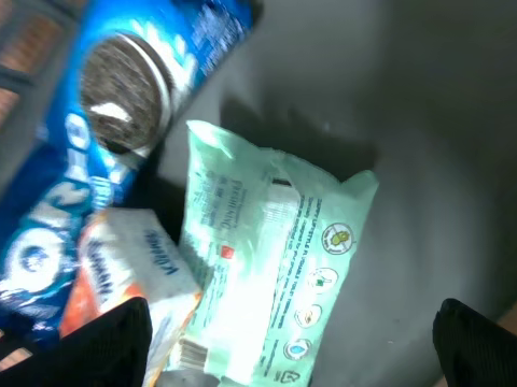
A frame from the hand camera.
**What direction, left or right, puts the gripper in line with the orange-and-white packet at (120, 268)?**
Left.

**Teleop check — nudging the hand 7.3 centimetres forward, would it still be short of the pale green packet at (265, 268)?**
no

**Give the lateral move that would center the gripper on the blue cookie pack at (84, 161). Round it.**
9 centimetres left, roughly.

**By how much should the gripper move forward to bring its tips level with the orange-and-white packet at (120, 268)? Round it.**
3 centimetres ahead.

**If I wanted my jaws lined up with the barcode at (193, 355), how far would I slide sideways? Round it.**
I'd say 4 centimetres left.

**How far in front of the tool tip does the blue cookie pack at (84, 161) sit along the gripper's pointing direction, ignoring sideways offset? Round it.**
Something like 7 centimetres.

